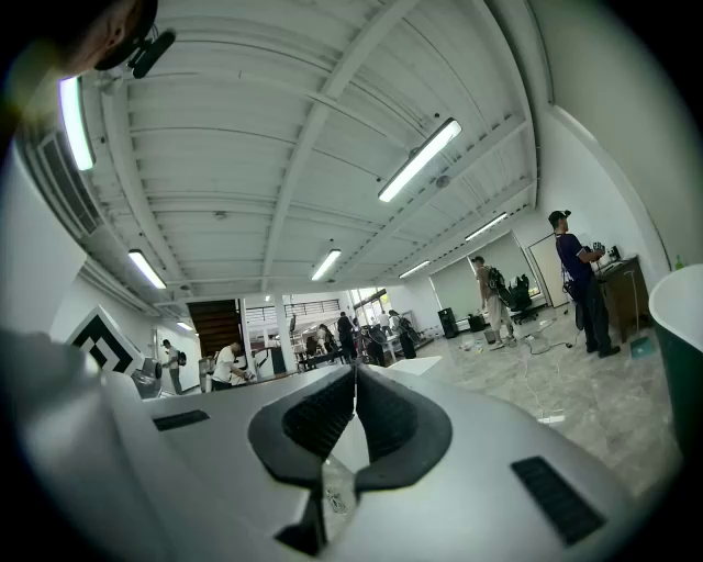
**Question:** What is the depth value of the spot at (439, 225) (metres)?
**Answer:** The depth is 3.39 metres.

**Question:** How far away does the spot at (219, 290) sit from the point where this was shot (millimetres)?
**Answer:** About 3262 millimetres from the camera.

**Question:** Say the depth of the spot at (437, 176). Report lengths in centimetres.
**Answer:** Roughly 203 centimetres.

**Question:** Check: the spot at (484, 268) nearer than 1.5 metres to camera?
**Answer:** No

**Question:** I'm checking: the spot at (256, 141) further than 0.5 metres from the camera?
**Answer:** Yes

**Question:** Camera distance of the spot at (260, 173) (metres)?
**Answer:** 1.44 metres or so.

